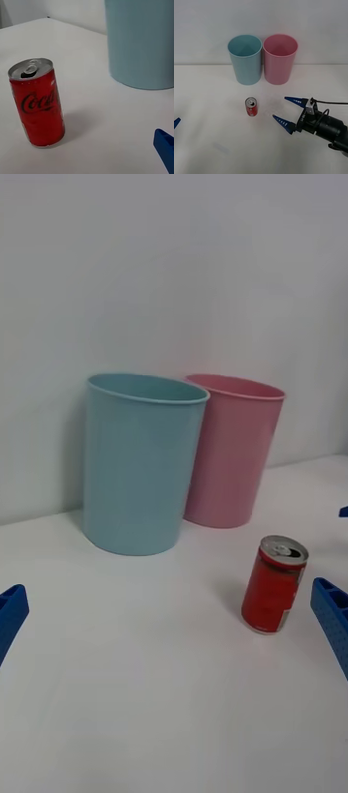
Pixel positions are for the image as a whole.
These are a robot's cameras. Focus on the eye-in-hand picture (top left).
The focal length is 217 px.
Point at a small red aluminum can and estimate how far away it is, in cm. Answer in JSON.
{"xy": [37, 103], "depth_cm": 23.9}
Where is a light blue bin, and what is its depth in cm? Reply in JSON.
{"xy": [152, 9], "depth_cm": 29.5}
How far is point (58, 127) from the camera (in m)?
0.270
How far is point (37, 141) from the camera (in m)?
0.268
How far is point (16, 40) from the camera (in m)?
0.692
